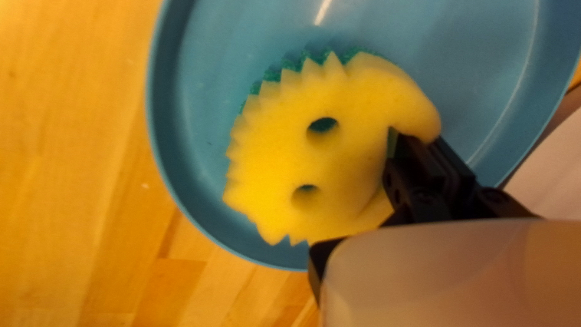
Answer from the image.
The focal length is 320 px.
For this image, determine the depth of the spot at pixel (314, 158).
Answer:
14.6 centimeters
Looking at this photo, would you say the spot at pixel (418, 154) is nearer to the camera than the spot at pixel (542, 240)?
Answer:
No
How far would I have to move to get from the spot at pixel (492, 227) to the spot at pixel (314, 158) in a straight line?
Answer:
8.0 centimeters
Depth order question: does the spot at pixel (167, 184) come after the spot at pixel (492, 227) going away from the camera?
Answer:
Yes
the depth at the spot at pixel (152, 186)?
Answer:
18.3 centimeters
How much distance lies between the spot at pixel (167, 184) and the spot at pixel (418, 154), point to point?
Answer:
11.5 centimeters
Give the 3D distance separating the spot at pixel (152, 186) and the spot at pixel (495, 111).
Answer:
23.4 centimeters
